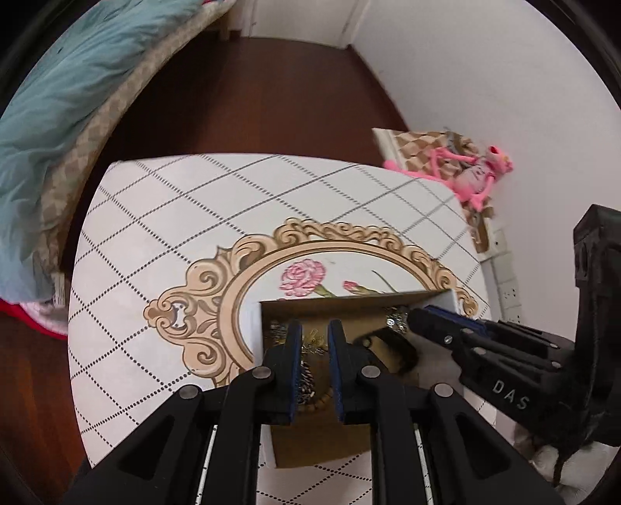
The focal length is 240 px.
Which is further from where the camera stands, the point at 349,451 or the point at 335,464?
the point at 335,464

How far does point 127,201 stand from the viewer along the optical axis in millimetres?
212

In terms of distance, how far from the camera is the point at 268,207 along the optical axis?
0.254 meters

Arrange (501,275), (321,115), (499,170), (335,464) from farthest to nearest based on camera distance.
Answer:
(321,115) → (501,275) → (499,170) → (335,464)

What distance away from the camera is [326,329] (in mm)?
222

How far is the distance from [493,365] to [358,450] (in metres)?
0.115

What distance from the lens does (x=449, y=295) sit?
19.5 cm

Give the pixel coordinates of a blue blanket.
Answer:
[58,97]

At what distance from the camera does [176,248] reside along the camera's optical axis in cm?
21.3

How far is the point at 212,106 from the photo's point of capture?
2.867 ft

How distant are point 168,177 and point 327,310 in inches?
9.34

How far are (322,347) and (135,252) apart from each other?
0.703 ft

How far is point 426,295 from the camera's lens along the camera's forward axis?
0.204m

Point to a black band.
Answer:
[392, 345]

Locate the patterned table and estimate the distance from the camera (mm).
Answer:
[155,232], 212 mm

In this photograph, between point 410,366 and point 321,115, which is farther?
point 321,115

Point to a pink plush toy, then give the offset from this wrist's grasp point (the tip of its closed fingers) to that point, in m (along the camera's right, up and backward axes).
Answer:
(473,179), offset (0.515, 0.305, -0.469)

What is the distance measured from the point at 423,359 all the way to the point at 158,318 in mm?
272

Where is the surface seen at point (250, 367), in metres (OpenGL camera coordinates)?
(-0.056, -0.094, -0.197)

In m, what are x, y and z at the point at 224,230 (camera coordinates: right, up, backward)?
(-0.091, 0.034, -0.233)

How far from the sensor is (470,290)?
29.4cm
